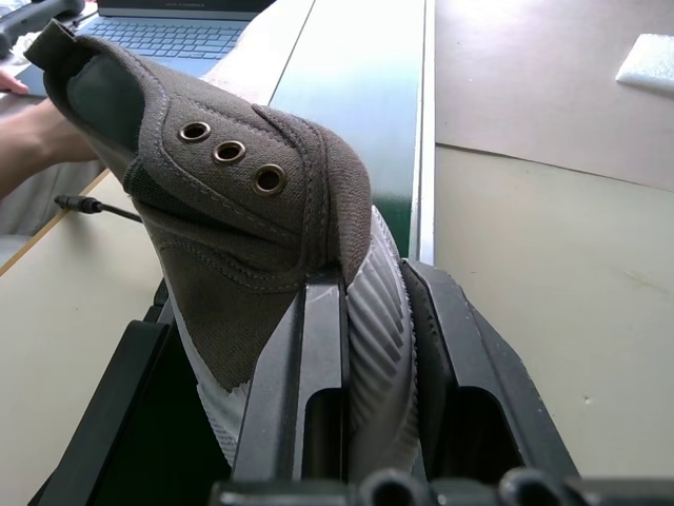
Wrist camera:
Let me know the depth of the shoe seen at [226, 199]. 92 millimeters.
From this vantage point, how far off is the point at [345, 21]? 260 millimeters.
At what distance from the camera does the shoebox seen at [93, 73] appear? Not in frame.
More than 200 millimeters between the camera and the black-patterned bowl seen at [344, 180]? Not in frame.
